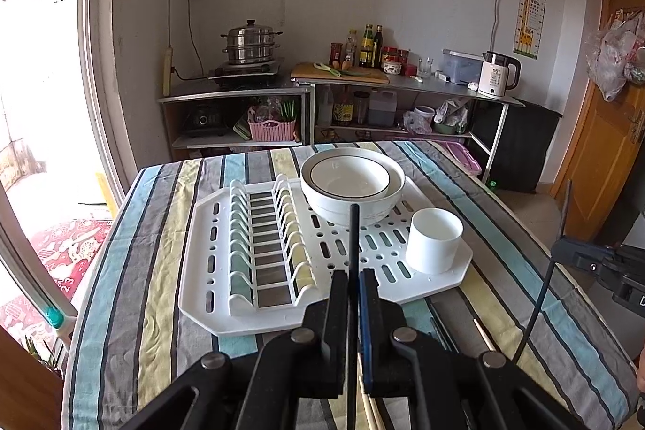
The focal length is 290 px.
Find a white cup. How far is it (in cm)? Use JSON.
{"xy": [425, 239], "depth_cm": 33.6}
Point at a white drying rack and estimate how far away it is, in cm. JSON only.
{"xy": [260, 256], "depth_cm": 37.2}
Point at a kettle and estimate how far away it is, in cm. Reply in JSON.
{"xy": [495, 69], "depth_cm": 119.0}
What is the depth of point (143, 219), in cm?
41.1
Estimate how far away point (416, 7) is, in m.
1.36
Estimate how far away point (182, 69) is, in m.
1.22
